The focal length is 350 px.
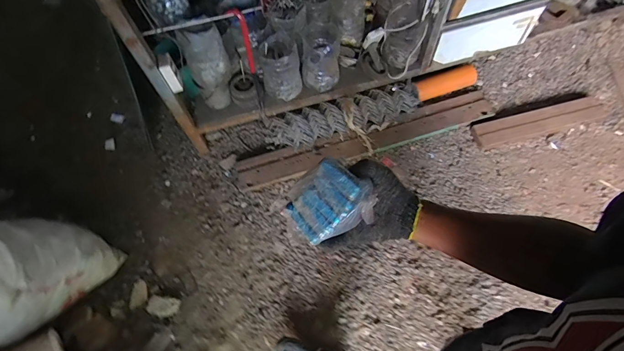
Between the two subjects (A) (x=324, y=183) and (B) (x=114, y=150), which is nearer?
(A) (x=324, y=183)

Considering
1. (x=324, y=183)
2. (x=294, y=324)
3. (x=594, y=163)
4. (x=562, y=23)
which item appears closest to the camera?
(x=324, y=183)

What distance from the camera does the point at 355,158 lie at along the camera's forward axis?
1.63 m

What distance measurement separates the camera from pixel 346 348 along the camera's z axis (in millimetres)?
1316

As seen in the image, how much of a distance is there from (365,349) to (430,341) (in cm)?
24.9

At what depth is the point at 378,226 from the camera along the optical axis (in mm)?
499

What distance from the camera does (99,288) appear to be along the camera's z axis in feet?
4.69

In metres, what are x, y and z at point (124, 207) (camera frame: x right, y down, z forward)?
(-0.873, 0.147, 1.605)

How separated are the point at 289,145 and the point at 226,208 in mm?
414

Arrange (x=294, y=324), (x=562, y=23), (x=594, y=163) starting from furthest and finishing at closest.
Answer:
(x=562, y=23) → (x=594, y=163) → (x=294, y=324)

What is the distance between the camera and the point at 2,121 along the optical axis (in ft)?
5.99

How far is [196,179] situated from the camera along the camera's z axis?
65.24 inches

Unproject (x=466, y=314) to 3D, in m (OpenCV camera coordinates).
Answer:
(0.602, 0.541, 1.345)

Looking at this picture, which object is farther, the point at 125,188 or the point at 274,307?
the point at 125,188

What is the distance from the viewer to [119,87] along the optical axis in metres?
1.90

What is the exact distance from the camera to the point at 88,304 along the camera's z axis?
1.40 meters

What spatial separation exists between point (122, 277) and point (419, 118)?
1.52m

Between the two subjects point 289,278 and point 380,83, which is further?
point 380,83

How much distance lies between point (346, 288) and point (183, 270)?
0.69m

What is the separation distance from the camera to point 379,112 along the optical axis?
5.463 ft

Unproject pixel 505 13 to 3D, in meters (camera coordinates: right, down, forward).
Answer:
(0.826, -0.691, 1.480)

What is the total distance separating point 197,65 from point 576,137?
1764mm

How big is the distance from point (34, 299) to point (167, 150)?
0.82 meters
